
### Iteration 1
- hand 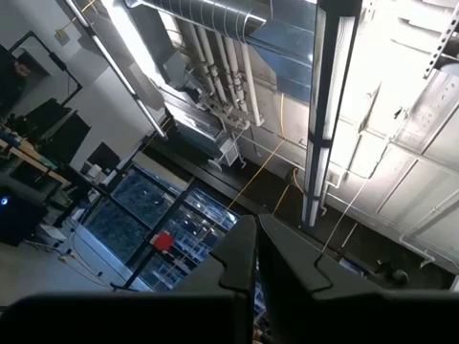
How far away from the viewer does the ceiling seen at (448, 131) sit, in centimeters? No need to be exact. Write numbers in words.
Two hundred thirty-two centimetres.
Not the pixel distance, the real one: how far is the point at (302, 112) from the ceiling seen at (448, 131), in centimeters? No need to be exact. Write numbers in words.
One hundred twenty-seven centimetres.

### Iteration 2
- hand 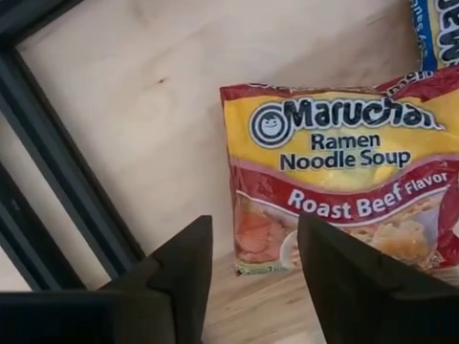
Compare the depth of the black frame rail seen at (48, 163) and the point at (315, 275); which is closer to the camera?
The point at (315, 275).
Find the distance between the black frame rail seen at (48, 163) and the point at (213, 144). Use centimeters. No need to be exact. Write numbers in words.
Eleven centimetres.
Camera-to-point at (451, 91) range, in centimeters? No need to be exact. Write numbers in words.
Fifteen centimetres.
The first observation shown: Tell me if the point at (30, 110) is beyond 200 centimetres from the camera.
Yes.

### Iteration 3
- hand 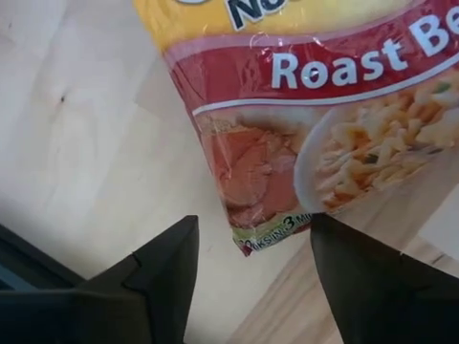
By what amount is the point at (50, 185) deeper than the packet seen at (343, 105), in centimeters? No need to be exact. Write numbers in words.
Seven centimetres.
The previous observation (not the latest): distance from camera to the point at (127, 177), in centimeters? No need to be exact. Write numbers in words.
Twenty-two centimetres.

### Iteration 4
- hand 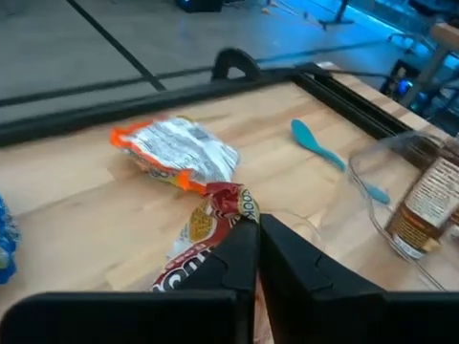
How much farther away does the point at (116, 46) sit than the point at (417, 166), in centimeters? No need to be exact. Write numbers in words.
One hundred ninety-one centimetres.
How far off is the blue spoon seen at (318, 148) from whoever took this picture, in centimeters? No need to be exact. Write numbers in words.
Forty-six centimetres.
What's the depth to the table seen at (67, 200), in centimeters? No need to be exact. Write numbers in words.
Thirty centimetres.
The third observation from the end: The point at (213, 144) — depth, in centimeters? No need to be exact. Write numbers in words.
Twenty-one centimetres.
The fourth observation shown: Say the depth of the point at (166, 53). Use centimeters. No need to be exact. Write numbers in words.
Two hundred fifty-three centimetres.
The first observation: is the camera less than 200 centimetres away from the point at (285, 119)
No.
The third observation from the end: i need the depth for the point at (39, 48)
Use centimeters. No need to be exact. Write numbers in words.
Twenty centimetres.
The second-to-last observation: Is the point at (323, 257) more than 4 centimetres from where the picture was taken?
Yes.
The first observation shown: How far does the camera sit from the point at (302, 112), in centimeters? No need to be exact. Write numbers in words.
Three hundred fifteen centimetres.
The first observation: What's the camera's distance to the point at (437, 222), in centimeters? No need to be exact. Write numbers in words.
Three hundred twenty centimetres.
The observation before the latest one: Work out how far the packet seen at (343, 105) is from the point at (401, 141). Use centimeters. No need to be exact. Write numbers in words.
Two centimetres.
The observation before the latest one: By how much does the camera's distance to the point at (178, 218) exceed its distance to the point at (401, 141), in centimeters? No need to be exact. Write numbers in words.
Six centimetres.
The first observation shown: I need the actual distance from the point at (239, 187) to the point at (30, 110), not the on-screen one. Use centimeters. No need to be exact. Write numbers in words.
Two hundred seventy-two centimetres.
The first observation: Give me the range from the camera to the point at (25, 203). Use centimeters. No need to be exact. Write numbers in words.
Three hundred twenty centimetres.
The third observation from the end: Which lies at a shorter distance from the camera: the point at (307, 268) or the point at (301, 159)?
The point at (307, 268).
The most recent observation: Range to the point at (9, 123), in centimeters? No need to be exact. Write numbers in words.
Thirty-four centimetres.
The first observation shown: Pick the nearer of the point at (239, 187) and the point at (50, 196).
The point at (50, 196).
